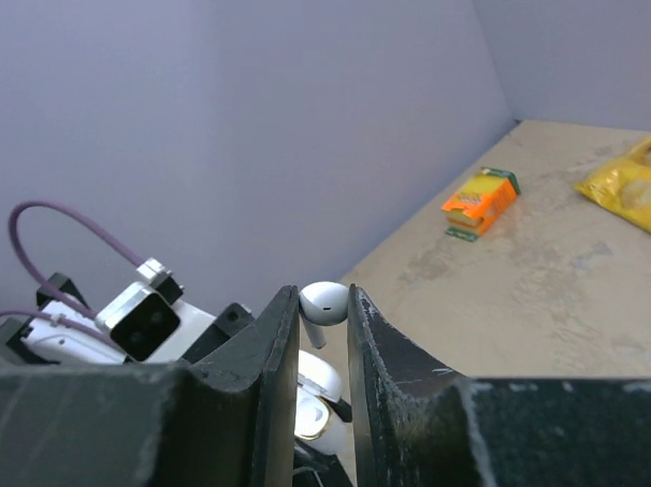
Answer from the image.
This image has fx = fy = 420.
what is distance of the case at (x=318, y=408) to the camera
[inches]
8.9
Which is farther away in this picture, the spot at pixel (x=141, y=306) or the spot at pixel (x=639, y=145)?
spot at pixel (x=639, y=145)
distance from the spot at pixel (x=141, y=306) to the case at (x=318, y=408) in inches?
5.5
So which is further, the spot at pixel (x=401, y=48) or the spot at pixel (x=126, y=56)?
spot at pixel (x=401, y=48)
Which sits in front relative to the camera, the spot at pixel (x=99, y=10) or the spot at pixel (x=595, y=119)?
spot at pixel (x=99, y=10)
